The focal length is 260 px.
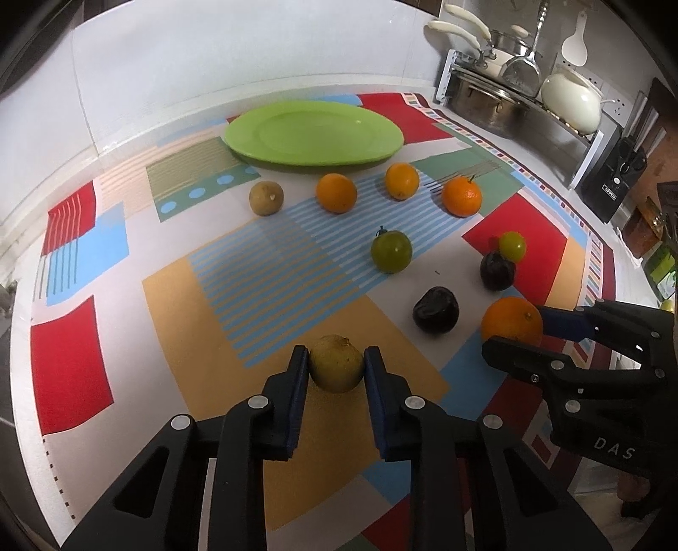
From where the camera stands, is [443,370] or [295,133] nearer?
[443,370]

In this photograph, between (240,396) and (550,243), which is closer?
(240,396)

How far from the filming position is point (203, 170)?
23.3 cm

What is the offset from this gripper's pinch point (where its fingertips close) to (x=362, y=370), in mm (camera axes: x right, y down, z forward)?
(12, 1, -21)

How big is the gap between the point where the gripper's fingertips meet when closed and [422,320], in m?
0.053

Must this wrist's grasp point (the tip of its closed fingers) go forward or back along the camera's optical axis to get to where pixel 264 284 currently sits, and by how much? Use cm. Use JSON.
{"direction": "forward", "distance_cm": 3.2}

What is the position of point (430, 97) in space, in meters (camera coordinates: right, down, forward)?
(0.236, -0.478, 0.494)

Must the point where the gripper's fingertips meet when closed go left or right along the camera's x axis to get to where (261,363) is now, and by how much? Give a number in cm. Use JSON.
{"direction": "left", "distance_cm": 4.1}

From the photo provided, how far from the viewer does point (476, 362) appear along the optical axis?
14.5 cm

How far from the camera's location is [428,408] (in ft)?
0.238

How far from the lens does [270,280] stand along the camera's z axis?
0.165 meters

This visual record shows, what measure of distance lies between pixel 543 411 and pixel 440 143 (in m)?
0.368

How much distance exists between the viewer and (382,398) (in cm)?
8.1

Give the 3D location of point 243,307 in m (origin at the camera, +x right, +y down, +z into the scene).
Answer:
(-0.057, 0.012, 0.152)

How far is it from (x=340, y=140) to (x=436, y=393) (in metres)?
0.284

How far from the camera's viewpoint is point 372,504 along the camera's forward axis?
0.316ft

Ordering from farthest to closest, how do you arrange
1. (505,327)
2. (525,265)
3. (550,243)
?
1. (550,243)
2. (525,265)
3. (505,327)

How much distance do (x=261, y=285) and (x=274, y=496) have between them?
0.411ft

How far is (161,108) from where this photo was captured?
0.224 m

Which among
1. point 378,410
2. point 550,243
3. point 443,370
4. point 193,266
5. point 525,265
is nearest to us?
point 378,410

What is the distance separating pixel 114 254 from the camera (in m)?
0.165

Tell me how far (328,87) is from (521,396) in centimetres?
48.6

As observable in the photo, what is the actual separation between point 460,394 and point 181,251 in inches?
8.52

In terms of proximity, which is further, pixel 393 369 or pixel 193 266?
pixel 193 266

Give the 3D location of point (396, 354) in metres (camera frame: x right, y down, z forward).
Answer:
(0.035, 0.039, 0.145)

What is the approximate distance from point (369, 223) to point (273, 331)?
0.115 metres

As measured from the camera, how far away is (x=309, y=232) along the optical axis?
0.192m
